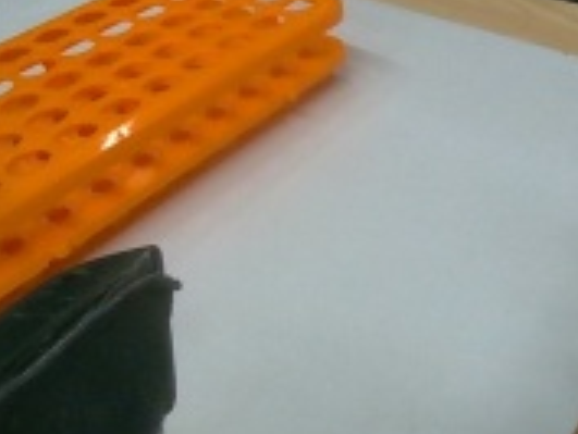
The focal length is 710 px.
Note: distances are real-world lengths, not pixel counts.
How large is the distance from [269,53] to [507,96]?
0.126m

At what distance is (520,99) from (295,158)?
0.123 metres

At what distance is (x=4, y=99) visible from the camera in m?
0.357

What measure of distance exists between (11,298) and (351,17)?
265 millimetres

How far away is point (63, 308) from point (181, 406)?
19.9cm

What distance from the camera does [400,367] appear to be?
0.839 ft

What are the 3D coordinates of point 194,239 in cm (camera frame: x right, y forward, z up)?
(-3.9, 33.2, -1.0)

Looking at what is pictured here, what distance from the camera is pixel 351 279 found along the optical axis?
293 millimetres

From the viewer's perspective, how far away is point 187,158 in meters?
0.348

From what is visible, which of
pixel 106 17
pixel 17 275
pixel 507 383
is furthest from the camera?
pixel 106 17

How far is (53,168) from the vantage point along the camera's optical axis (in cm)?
31.0

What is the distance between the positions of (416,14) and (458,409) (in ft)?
0.968

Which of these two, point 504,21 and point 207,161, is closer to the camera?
point 207,161

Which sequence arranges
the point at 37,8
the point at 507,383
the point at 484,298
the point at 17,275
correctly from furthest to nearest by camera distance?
1. the point at 37,8
2. the point at 17,275
3. the point at 484,298
4. the point at 507,383

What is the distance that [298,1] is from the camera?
1.281ft

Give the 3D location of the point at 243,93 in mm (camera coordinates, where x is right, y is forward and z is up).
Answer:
(-21, 376, 63)

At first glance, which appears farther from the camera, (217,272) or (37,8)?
(37,8)

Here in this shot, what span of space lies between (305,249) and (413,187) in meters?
0.059

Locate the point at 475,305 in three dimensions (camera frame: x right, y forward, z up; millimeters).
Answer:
(73, 269, -34)

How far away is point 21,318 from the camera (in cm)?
7.5

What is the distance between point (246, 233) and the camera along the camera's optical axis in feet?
1.077

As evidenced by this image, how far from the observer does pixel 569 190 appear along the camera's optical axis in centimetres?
30.5

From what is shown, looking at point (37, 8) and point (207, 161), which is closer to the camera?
point (207, 161)
